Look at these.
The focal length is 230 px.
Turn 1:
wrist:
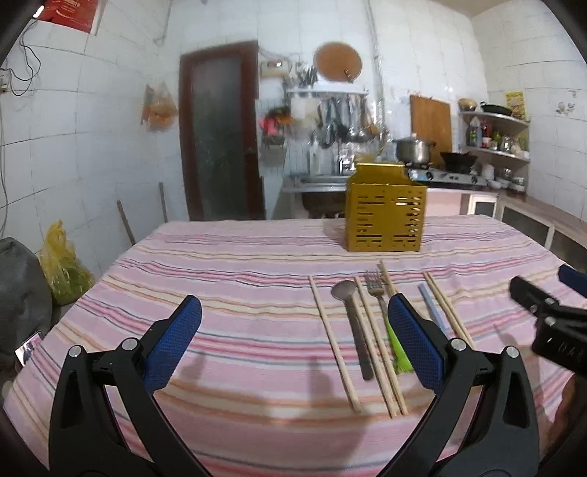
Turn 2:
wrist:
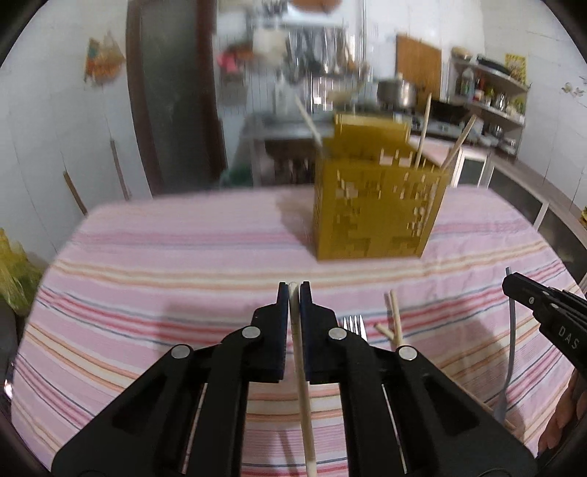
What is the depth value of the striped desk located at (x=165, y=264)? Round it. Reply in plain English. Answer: Close to 0.3 m.
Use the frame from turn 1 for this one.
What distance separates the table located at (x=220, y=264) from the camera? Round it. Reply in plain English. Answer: That's 0.4 m.
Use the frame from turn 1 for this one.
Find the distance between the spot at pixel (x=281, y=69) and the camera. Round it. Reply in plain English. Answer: The camera is 1.3 m from the spot at pixel (x=281, y=69).
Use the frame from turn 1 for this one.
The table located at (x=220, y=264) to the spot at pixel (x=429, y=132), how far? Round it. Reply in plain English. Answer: Roughly 1.9 m.
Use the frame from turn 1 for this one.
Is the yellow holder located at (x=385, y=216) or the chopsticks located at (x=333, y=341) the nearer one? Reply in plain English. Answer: Looks like the chopsticks.
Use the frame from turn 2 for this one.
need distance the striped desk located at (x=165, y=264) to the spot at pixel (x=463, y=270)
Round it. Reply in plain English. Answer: roughly 0.4 m
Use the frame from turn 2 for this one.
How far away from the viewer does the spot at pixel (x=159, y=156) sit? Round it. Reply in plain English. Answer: Estimated at 1.4 m.
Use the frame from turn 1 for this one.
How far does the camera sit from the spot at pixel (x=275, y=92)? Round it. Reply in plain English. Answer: Roughly 1.4 m from the viewpoint.
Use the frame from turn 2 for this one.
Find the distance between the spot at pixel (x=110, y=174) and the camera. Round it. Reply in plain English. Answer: Around 1.2 m.
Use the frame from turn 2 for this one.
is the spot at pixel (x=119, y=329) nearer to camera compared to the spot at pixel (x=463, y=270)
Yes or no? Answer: yes
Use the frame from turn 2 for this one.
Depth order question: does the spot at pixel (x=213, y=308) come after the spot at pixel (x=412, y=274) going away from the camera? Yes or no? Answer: no
